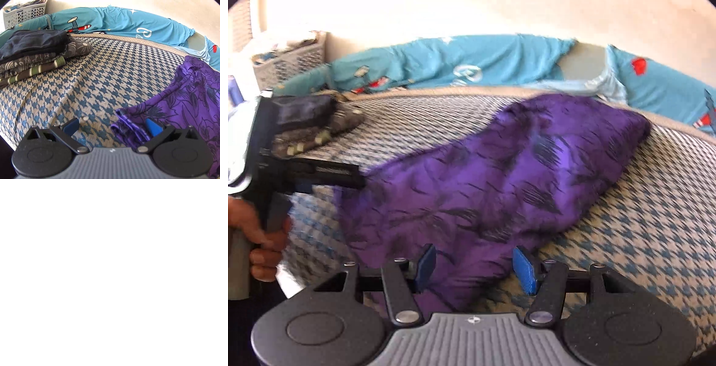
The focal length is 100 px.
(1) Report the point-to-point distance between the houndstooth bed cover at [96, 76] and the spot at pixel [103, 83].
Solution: 3.4 centimetres.
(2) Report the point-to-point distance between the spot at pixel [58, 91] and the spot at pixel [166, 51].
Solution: 46.1 centimetres.
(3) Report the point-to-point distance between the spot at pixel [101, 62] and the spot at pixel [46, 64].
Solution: 15.9 centimetres.
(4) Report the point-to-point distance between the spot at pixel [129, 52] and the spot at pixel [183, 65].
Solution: 19.6 centimetres.
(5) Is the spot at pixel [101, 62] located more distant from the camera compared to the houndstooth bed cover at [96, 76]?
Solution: Yes.
